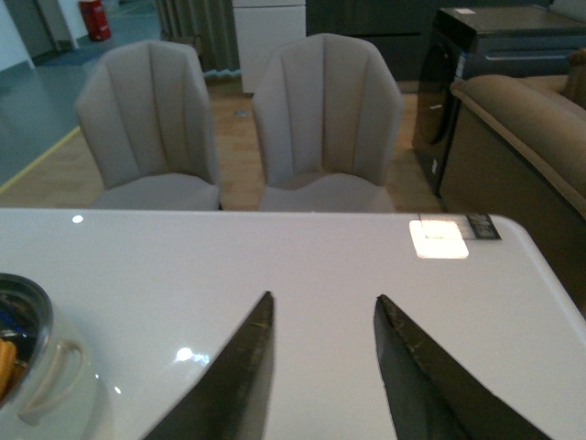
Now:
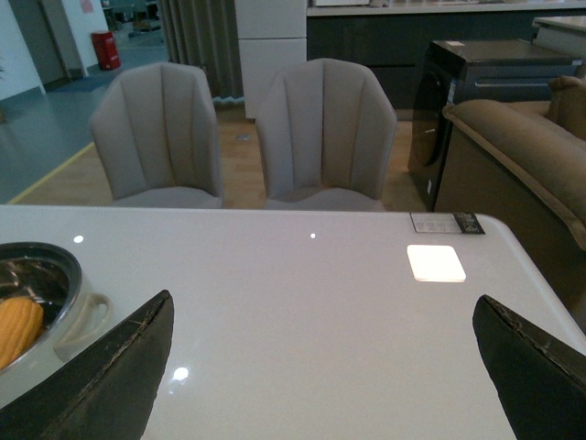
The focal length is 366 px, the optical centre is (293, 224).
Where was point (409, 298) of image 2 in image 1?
[419, 315]
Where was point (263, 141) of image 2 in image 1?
[260, 127]
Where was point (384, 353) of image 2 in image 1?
hidden
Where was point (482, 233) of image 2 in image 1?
[498, 238]
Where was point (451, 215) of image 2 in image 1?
[464, 217]
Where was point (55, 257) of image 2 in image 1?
[23, 290]
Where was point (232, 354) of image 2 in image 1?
hidden
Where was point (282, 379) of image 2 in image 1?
[281, 417]
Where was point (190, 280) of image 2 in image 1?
[182, 296]
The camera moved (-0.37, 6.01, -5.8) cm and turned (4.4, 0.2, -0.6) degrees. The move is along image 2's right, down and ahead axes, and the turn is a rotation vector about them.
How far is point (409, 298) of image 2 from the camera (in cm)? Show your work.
Match in image 1: (419, 315)
Lens distortion: small
Without the rotation = (419, 315) rotated by (-4.4, -0.2, 0.6) degrees = (419, 347)
Shift in y = 347 - 298 = 49 px
Pixels from centre = 347 - 224 = 123 px
Depth = (focal length * move down - pixels from centre * move ahead) / shift = (366 * 6.01 - 123 * (-5.8)) / 49 = (2199.66 - (-713.4)) / 49 = 2913.06 / 49 = 59.5 cm
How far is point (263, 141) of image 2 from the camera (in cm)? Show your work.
Match in image 1: (260, 127)
Lens distortion: small
Without the rotation = (260, 127) rotated by (-4.4, -0.2, 0.6) degrees = (260, 156)
Shift in y = 156 - 141 = 15 px
Pixels from centre = 156 - 224 = -68 px
Depth = (focal length * move down - pixels from centre * move ahead) / shift = (366 * 6.01 - (-68) * (-5.8)) / 15 = (2199.66 - 394.4) / 15 = 1805.26 / 15 = 120.4 cm
